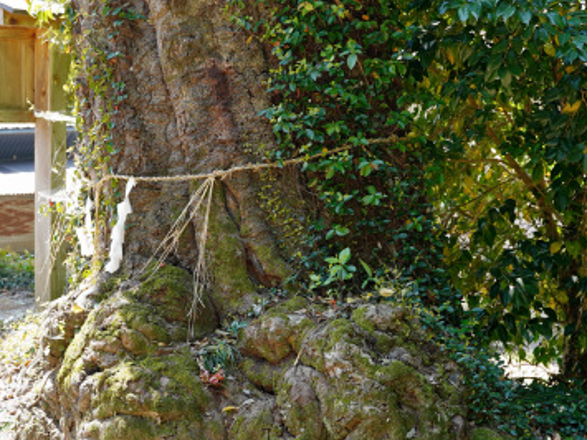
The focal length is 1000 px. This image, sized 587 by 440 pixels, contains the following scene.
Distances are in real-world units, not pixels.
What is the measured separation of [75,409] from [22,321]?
9.02ft

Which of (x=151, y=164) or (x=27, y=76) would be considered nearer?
(x=151, y=164)

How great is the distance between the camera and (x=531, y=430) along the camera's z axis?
5184 mm

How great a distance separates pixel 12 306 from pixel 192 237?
18.6 feet

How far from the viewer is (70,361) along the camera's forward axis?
5.25m

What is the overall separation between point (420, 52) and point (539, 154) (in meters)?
0.85

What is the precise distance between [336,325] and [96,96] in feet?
7.08

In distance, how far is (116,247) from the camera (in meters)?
5.61

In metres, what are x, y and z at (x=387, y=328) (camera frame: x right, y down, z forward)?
(0.45, 0.52, 4.80)

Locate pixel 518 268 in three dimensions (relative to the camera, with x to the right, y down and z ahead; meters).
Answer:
(1.30, 0.28, 5.76)

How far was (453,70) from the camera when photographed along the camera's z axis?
18.3ft

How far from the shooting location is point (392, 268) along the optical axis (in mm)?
5453

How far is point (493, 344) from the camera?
23.6 feet

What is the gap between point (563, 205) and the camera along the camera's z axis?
17.3ft

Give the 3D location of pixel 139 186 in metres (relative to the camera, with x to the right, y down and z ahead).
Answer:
(-0.87, -0.19, 5.73)

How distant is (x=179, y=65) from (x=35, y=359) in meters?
1.92

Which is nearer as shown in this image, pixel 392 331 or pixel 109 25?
pixel 392 331

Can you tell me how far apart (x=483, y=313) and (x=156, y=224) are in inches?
75.6

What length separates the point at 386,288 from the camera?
16.8ft

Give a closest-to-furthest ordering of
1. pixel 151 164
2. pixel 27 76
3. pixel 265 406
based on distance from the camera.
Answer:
pixel 265 406 < pixel 151 164 < pixel 27 76

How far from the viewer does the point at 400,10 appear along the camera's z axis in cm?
568

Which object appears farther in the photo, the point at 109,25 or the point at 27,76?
the point at 27,76

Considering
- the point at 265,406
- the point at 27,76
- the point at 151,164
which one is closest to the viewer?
the point at 265,406
